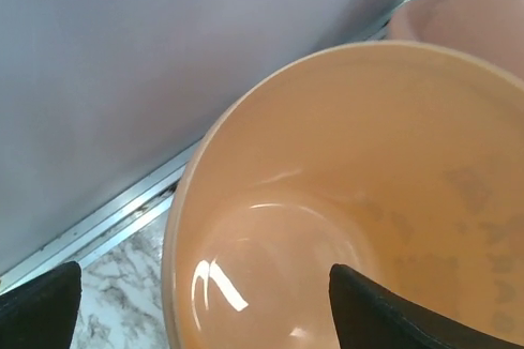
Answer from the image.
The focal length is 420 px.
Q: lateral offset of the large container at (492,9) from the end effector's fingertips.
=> 20.6 cm right.
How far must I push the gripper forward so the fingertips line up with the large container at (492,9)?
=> Approx. 23.5 cm.
